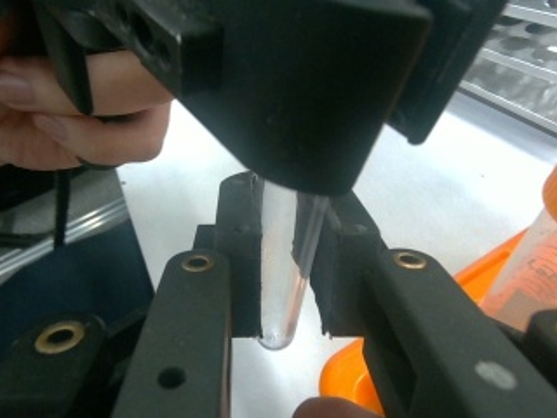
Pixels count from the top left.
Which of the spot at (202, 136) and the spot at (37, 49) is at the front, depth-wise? The spot at (37, 49)
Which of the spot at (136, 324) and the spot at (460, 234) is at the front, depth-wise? The spot at (136, 324)
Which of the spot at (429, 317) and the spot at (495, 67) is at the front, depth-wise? The spot at (429, 317)
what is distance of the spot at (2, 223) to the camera 124.1 centimetres
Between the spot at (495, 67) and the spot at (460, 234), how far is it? 12.9 centimetres
